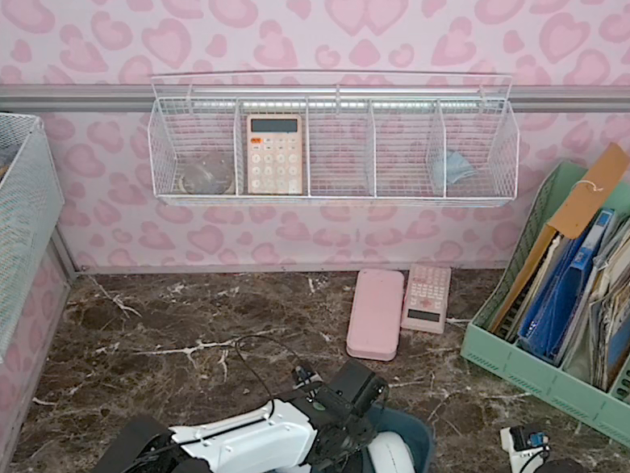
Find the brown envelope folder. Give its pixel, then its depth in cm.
(611, 168), 92.0 cm
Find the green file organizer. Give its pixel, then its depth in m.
(596, 309), 0.875 m
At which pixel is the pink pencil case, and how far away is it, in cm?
(377, 310), 114.1 cm
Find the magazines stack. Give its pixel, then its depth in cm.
(620, 264), 88.5 cm
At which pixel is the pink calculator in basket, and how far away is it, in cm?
(274, 144), 96.0 cm
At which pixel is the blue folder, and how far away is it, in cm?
(550, 314), 99.9 cm
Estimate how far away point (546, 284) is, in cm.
94.6
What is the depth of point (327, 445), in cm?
69.4
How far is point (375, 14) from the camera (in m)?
0.898
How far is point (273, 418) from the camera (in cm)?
63.7
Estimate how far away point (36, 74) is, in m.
0.958
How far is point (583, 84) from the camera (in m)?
0.974
